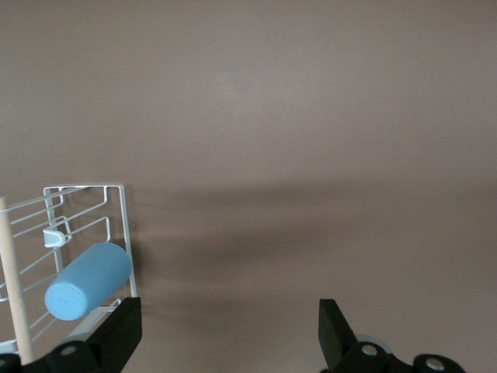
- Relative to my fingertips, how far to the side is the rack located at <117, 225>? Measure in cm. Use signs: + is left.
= +21.8
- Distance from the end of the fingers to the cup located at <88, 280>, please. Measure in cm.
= 32.1
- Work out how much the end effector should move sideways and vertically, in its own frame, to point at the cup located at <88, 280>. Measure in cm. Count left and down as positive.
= [+20.9, +8.0]
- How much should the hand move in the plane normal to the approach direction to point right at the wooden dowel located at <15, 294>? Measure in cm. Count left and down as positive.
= [+27.3, +8.1]
